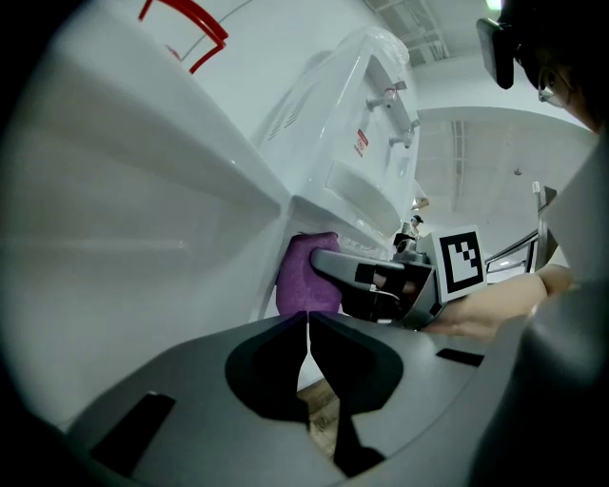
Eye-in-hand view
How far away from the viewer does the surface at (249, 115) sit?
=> 29.1 cm
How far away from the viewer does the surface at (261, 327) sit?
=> 7.7 cm
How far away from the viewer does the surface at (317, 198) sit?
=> 14.0 cm
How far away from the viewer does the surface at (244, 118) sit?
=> 28.7 cm
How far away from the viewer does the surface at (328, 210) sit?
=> 15.1 cm
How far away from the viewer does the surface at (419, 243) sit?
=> 14.6 cm
